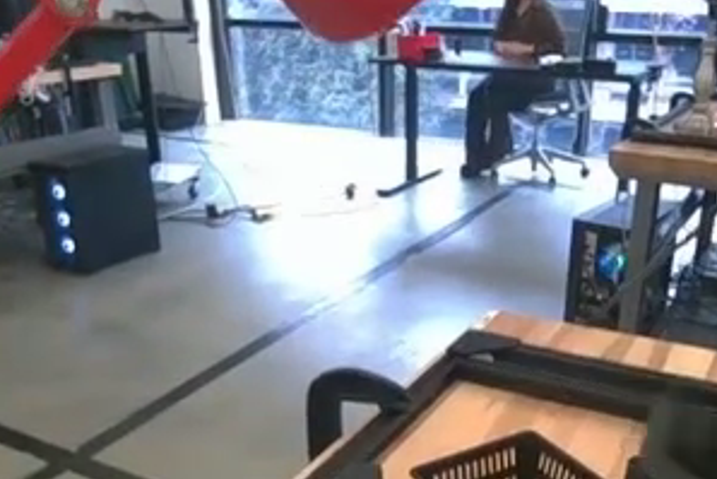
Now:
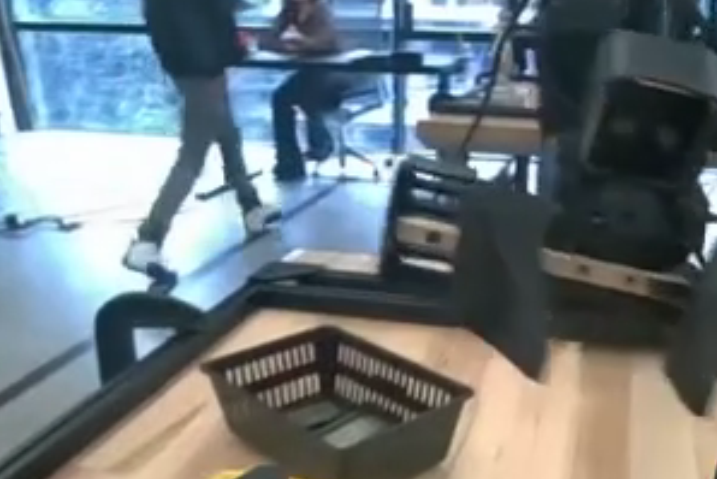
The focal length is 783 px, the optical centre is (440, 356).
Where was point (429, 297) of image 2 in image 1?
[617, 385]
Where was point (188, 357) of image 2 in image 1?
[391, 437]
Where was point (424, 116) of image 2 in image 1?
[617, 144]
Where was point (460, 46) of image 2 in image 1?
[654, 50]
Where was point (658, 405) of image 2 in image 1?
out of view
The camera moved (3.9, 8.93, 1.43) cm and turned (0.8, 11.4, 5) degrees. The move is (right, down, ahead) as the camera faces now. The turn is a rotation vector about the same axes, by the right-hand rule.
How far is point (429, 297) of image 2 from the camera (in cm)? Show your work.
In image 1: (617, 385)
Lens distortion: small
With the camera's turn undone = (617, 385) rotated by (-0.8, -11.4, -5) degrees = (461, 387)
Parallax in y = 387 - 297 = 90 px
Pixels from centre = 387 - 356 = 31 px
Depth = (focal length * move down - pixels from centre * move ahead) / parallax = (783 * 8.93 - 31 * 1.43) / 90 = (6992.19 - 44.33) / 90 = 6947.86 / 90 = 77.2 cm
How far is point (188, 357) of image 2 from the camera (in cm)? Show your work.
In image 1: (391, 437)
Lens distortion: small
With the camera's turn undone = (391, 437) rotated by (-0.8, -11.4, -5) degrees = (239, 462)
Parallax in y = 462 - 357 = 105 px
Pixels from centre = 462 - 356 = 106 px
Depth = (focal length * move down - pixels from centre * move ahead) / parallax = (783 * 8.93 - 106 * 1.43) / 105 = (6992.19 - 151.58) / 105 = 6840.61 / 105 = 65.1 cm
